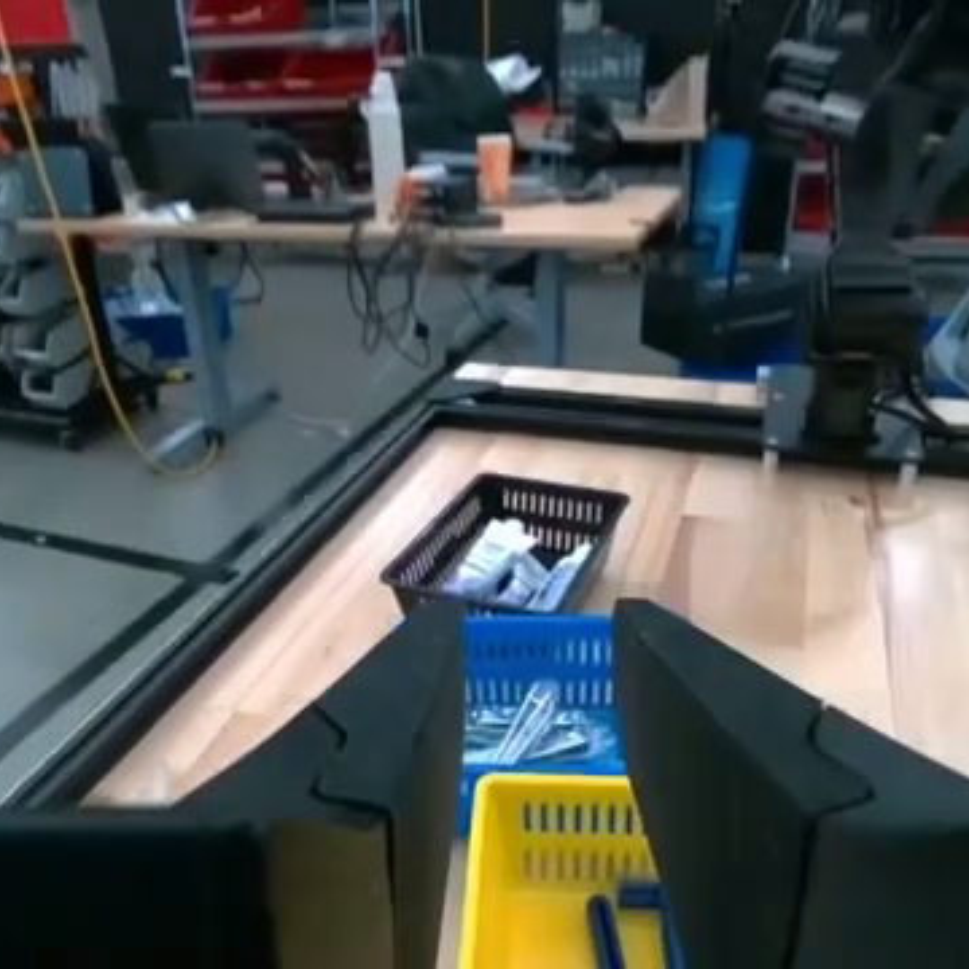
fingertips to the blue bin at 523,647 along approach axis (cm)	32.1
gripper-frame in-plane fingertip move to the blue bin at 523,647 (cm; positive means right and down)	[2.2, 18.6]
